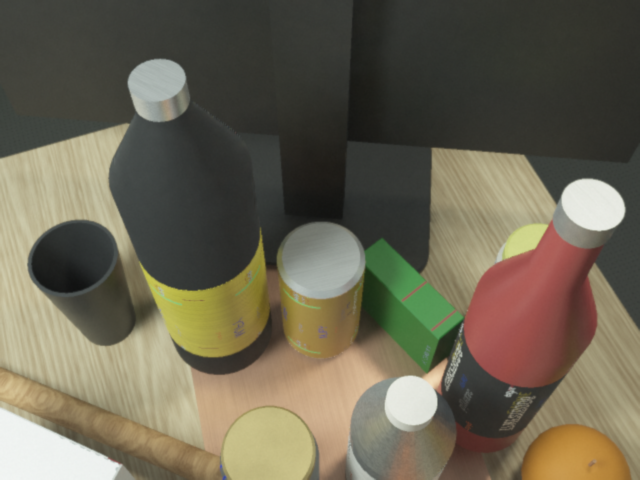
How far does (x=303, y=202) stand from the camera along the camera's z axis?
690 mm

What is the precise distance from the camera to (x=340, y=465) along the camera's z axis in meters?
0.599

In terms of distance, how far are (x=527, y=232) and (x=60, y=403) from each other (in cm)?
38.8

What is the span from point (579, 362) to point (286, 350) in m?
0.252

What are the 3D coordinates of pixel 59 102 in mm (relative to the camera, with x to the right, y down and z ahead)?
(-223, -118, 644)

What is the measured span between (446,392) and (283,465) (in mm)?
150

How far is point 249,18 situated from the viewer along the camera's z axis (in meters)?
0.542

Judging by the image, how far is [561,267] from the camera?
39.3cm

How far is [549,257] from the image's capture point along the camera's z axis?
1.295ft

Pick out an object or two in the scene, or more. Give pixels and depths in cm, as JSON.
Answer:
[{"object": "bottle", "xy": [529, 322], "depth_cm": 43.0}, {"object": "box", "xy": [408, 307], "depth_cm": 58.9}]

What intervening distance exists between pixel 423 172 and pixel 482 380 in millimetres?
289

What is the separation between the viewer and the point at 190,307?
0.528m

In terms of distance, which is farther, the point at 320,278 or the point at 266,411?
the point at 320,278

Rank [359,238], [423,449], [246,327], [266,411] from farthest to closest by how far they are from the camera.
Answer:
[359,238] → [246,327] → [266,411] → [423,449]

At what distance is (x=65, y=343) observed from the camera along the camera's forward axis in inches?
25.74

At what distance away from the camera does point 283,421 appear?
1.636ft

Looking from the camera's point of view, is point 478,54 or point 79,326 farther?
point 79,326

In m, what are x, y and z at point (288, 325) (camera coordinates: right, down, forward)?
(-0.026, 0.070, 0.616)
